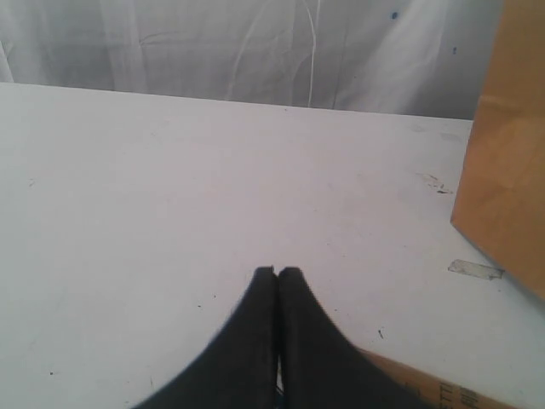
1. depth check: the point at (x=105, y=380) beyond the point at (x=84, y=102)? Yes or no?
No
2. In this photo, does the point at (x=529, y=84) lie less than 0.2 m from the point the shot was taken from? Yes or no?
No
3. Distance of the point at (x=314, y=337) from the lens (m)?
0.080 m
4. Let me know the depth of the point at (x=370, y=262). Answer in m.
0.397 m
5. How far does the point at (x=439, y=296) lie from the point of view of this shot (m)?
0.366 m
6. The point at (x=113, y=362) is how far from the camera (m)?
0.286 m
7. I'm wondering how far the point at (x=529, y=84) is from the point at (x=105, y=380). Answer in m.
0.400 m
